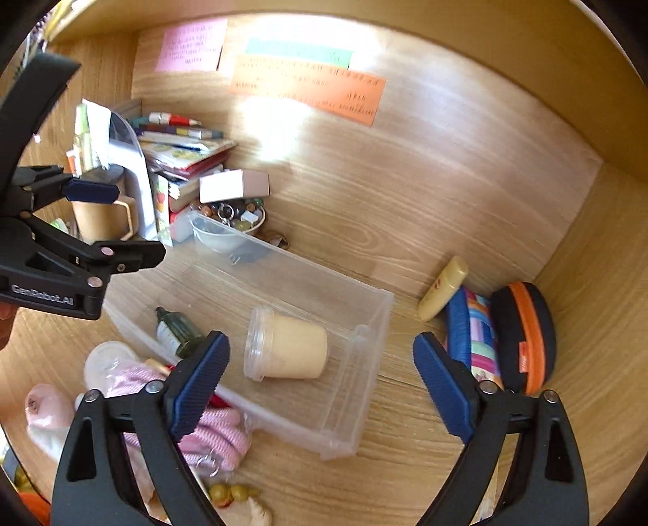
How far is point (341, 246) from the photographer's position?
0.37 m

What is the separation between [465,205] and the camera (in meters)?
0.28

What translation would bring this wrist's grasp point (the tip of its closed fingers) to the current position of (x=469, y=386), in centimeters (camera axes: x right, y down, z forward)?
(4.9, 0.3, -6.2)

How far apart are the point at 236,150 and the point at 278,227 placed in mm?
138

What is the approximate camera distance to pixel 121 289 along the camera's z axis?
0.812ft

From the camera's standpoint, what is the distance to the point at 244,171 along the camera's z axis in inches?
11.01

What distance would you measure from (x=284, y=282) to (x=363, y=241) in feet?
0.44

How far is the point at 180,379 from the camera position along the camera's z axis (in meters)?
0.07

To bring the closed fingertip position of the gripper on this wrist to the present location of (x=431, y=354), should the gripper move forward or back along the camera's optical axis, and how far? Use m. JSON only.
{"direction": "back", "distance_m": 0.039}

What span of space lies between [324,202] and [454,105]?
0.22 m

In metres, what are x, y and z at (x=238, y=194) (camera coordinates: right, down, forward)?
(-0.099, -0.091, 0.285)

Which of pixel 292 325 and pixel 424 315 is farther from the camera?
pixel 424 315

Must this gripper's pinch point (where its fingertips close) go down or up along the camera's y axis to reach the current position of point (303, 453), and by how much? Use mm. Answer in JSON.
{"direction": "down", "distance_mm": 130}

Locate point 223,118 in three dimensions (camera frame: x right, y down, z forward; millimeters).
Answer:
(-143, -224, 304)

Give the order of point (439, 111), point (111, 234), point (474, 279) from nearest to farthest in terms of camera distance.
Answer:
point (439, 111) → point (111, 234) → point (474, 279)

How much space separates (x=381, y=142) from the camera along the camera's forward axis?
26.9cm

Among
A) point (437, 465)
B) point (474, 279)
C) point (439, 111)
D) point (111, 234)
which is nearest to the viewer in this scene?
point (437, 465)

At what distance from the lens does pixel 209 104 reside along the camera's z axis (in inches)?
11.53

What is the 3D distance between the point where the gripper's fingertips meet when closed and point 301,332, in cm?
8.2

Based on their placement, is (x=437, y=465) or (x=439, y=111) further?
(x=439, y=111)

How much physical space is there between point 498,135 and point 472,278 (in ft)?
0.69

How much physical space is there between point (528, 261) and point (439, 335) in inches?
7.06

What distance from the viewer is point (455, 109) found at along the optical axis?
0.700 ft

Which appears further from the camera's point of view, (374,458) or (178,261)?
(178,261)

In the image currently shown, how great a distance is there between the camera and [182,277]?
0.29 meters

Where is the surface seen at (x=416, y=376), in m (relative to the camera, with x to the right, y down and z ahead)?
(0.118, 0.131, 0.270)

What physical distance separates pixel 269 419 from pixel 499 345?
0.868ft
